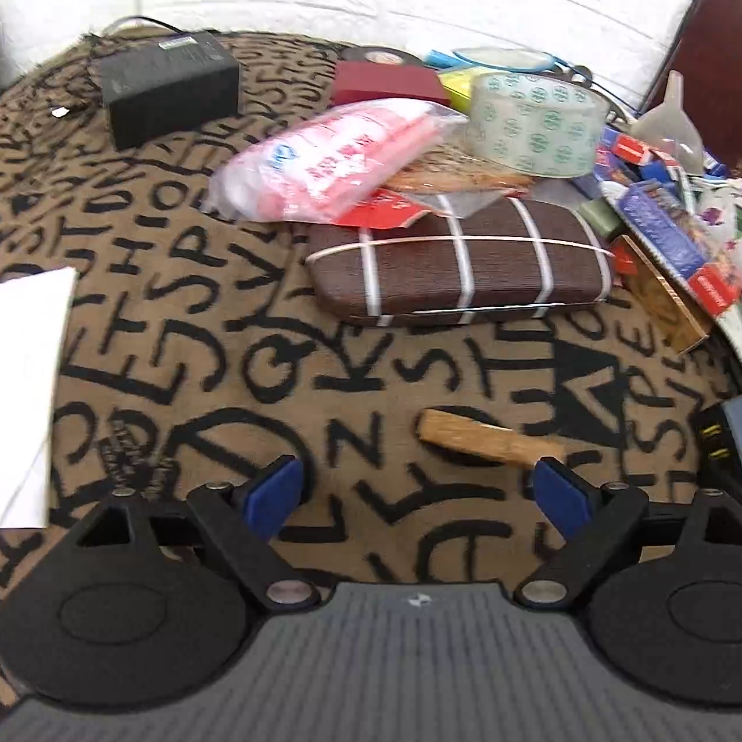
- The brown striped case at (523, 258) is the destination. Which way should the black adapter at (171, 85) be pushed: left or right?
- right
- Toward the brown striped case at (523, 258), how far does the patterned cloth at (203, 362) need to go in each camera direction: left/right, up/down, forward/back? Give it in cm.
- right 11.9 centimetres; up 4.1 centimetres; forward 1.9 centimetres
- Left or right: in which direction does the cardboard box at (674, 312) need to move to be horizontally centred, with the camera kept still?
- left
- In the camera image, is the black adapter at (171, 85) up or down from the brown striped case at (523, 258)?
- up
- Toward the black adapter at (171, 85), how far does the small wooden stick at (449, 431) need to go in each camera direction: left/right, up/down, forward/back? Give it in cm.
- left 15.1 centimetres; up 18.2 centimetres; forward 3.2 centimetres
